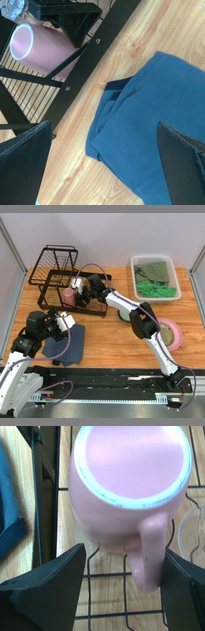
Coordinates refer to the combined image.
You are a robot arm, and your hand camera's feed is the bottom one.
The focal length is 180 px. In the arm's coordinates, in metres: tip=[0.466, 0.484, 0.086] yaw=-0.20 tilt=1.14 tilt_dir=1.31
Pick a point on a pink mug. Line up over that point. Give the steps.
Pink mug: at (129, 481)
Where the gripper would land: (120, 548)
Offset right in the picture ≈ -0.005 m (measured in the arm's xy plane; from this camera angle, the point appears right of the landing spot)
Offset up in the picture ≈ 0.020 m
Picture right, in the arm's axes = (cos(yaw), sin(yaw)) = (cos(-0.20), sin(-0.20)) = (0.980, -0.199)
Picture up, in the arm's axes = (-sin(yaw), cos(yaw)) = (0.199, 0.980)
Move = offset right * picture right + offset up * picture up = -0.005 * (0.980, -0.199) + 0.020 * (0.199, 0.980) = (-0.001, 0.021) m
New position = tip + move = (0.466, 0.484) + (-0.001, 0.021) = (0.465, 0.505) m
Length of the move = sqrt((-0.001)^2 + 0.021^2) = 0.021 m
Lined up already (within 0.02 m)? 0.021 >= 0.02, so no
